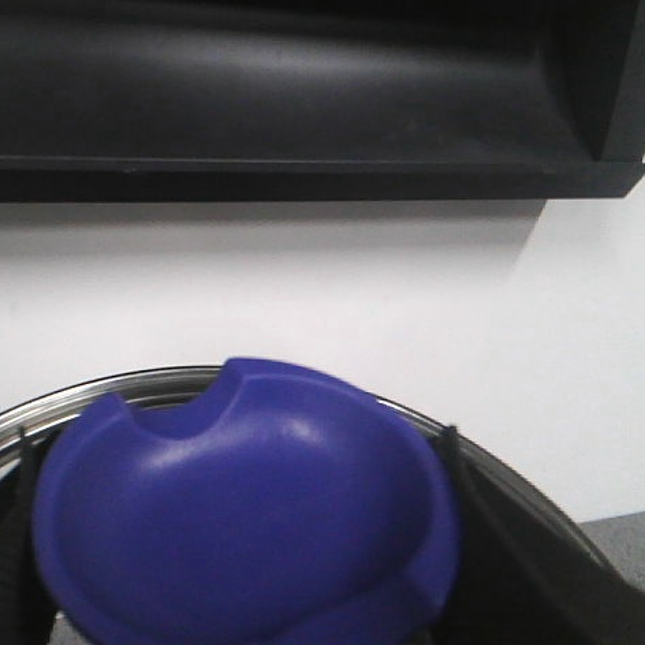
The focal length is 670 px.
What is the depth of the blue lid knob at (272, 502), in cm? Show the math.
Actual size ≈ 5.6 cm
Edges: (36, 502), (454, 502)
Size in pixels = 454 − 36 = 418 px
Depth = focal length × actual size / size in pixels = 670 × 5.6 / 418 = 9.0 cm
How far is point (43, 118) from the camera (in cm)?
32.3
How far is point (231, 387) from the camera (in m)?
0.104
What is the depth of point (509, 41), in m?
0.411
